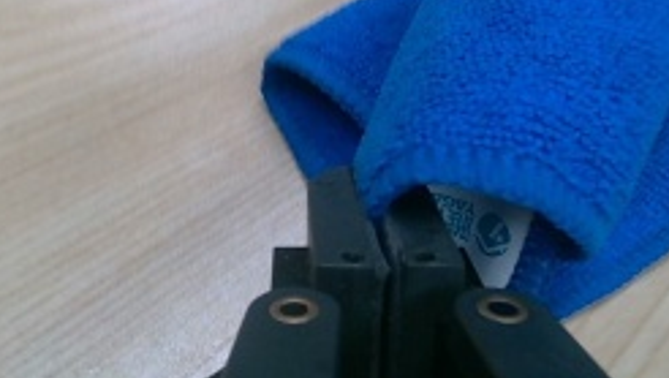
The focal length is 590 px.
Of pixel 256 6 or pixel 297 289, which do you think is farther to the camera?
pixel 256 6

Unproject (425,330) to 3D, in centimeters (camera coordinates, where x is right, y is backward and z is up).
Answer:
(1.2, -7.7, -1.8)

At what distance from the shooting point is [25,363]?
10.8 cm

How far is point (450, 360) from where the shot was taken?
75 millimetres

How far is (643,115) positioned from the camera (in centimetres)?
8.7

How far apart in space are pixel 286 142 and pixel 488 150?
6.8 centimetres

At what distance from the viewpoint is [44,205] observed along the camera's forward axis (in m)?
0.124

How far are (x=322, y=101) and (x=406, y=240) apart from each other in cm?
6.9

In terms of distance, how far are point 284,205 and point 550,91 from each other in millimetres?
66

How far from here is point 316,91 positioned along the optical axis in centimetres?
14.5

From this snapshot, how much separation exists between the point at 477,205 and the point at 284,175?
0.053 meters

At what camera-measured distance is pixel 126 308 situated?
0.381ft

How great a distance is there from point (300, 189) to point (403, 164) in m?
0.051

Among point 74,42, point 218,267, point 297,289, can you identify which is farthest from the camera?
point 74,42

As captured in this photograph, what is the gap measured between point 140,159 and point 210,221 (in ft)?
0.076

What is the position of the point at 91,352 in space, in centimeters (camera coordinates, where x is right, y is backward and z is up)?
(-4.7, -11.1, -3.1)

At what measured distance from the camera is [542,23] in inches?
3.59

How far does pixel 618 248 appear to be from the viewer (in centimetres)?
13.0

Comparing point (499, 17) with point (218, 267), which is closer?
point (499, 17)

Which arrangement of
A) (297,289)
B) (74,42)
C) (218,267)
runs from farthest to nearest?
(74,42) > (218,267) > (297,289)

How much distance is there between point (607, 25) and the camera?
9.1 centimetres

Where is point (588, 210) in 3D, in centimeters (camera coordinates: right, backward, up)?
(3.3, -8.0, -0.3)

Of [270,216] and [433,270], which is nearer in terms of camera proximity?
[433,270]
